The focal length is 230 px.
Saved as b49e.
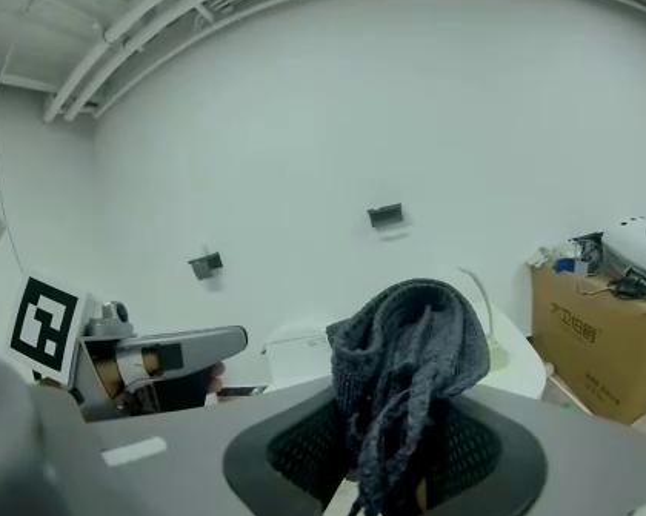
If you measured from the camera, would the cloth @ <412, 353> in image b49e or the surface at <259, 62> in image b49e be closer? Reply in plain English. That would be the cloth @ <412, 353> in image b49e.
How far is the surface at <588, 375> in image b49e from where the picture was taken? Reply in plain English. Looks like 57.4 centimeters.
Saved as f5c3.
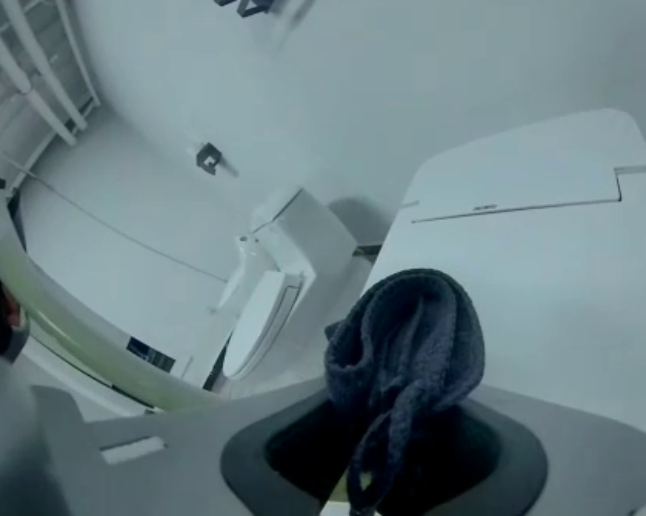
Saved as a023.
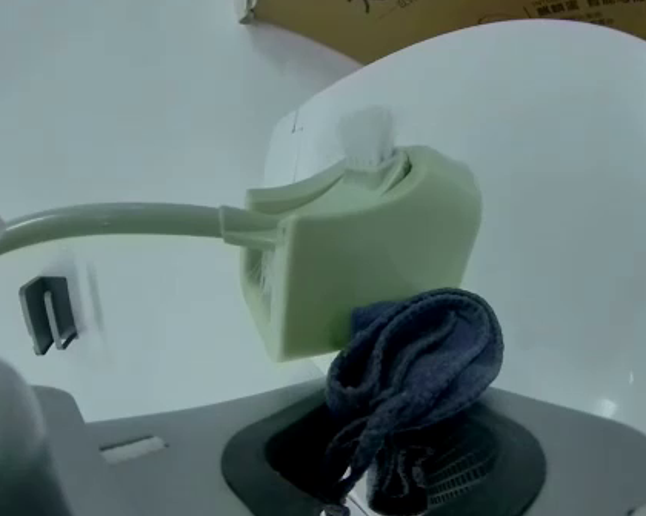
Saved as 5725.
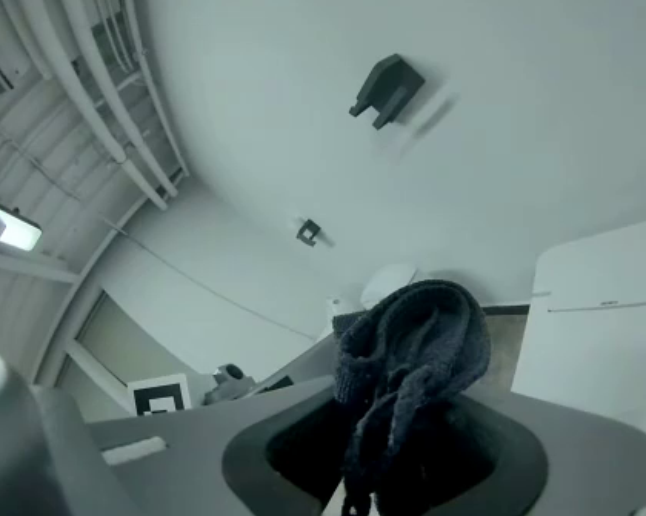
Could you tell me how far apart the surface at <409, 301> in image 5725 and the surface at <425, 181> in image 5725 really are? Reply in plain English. I get 74.4 centimeters.
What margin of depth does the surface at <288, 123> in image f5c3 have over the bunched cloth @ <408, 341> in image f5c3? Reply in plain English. 72.4 centimeters more distance.
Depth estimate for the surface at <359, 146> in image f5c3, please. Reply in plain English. It's 71.3 centimeters away.
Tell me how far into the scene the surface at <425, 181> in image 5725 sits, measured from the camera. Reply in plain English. Looks like 70.9 centimeters.
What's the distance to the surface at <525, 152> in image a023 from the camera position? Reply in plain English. That's 9.5 centimeters.
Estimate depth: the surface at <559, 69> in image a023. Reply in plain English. 6.7 centimeters, roughly.
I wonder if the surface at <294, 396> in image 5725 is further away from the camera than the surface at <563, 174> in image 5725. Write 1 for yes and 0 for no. 0
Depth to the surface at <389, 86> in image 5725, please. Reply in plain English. The camera is 50.1 centimeters from the surface at <389, 86> in image 5725.
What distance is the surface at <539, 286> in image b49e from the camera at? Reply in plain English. Estimated at 97.6 centimeters.
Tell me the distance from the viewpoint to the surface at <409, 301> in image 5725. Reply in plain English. The surface at <409, 301> in image 5725 sits about 8.9 centimeters away.
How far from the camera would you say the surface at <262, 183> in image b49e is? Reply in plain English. I'd say 136.5 centimeters.
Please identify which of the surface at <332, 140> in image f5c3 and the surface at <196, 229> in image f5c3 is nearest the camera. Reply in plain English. The surface at <332, 140> in image f5c3 is nearer the lens.
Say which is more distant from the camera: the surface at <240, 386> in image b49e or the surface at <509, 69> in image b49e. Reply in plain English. The farther one is the surface at <240, 386> in image b49e.
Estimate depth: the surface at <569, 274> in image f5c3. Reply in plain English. The surface at <569, 274> in image f5c3 sits about 13.7 centimeters away.
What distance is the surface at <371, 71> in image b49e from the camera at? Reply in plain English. About 107.4 centimeters from the camera.
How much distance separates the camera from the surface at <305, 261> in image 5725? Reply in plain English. The camera is 254.0 centimeters from the surface at <305, 261> in image 5725.
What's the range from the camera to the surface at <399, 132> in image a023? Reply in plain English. It's roughly 18.7 centimeters from the lens.
